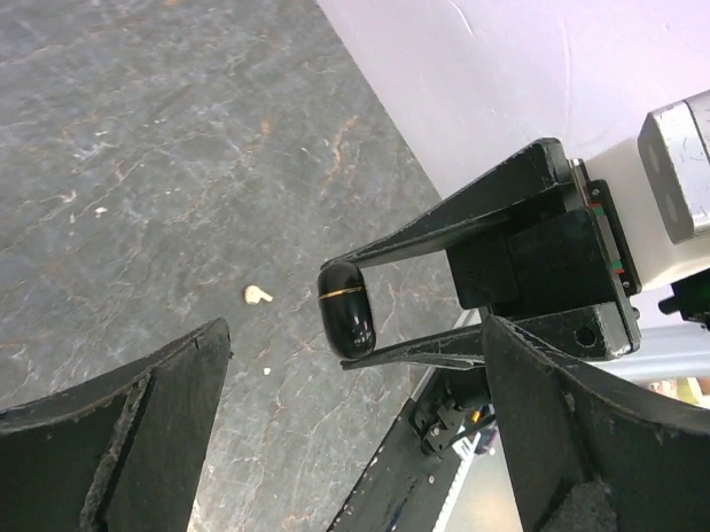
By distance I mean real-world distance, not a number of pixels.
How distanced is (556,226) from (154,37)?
46.8cm

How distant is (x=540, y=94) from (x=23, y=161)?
0.633 m

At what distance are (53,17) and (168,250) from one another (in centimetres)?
23.5

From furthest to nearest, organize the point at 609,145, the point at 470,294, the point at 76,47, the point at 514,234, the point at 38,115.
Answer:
the point at 609,145, the point at 76,47, the point at 38,115, the point at 470,294, the point at 514,234

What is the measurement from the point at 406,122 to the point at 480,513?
59.7 cm

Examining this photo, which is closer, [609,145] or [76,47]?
[76,47]

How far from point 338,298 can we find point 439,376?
0.430m

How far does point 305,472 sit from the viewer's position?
0.421m

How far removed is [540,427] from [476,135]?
0.689m

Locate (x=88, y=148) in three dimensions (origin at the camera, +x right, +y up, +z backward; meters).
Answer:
(-0.230, 0.101, -0.387)

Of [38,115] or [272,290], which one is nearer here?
[38,115]

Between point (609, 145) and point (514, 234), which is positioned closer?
point (514, 234)

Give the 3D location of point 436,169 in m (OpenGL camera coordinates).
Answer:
(0.141, 0.168, -0.778)

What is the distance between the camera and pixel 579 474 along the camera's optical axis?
3.22 inches

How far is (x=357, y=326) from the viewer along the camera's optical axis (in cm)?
19.1

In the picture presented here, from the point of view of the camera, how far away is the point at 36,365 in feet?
1.020

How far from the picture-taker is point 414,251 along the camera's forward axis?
23.1 cm

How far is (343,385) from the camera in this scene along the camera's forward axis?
0.487 meters

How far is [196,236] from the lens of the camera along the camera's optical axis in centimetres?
42.9

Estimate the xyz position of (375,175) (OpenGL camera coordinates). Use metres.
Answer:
(0.030, 0.131, -0.658)

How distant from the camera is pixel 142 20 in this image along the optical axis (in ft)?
1.548

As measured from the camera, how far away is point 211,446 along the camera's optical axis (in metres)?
0.372

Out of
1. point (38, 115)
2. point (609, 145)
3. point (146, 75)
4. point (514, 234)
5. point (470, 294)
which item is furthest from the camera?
point (609, 145)
